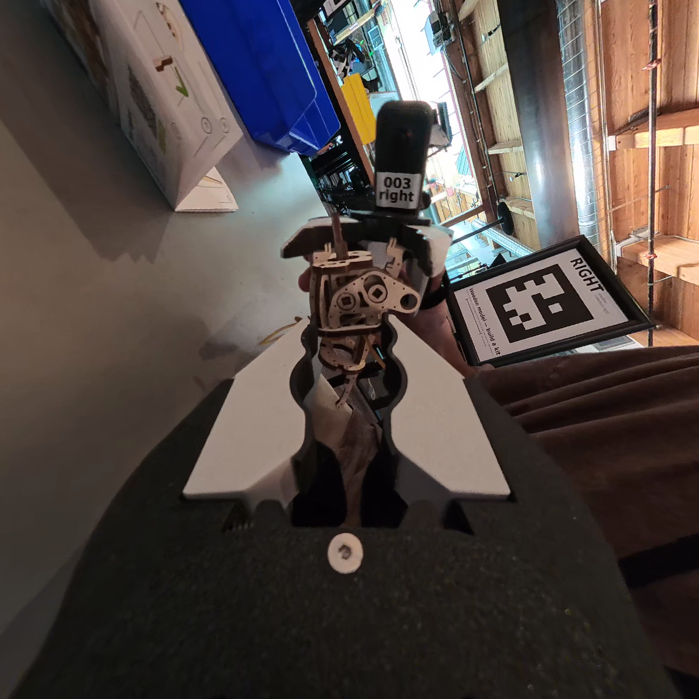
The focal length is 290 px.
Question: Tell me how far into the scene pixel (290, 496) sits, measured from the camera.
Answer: 2.9 inches

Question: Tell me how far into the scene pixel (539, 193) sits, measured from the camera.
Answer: 146.7 inches

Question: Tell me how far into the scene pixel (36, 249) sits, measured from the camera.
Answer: 4.8 inches

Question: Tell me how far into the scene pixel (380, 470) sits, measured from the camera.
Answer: 12.8 inches

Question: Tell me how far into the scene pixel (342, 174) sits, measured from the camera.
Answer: 158.1 inches

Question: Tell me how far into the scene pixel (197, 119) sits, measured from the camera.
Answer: 5.7 inches

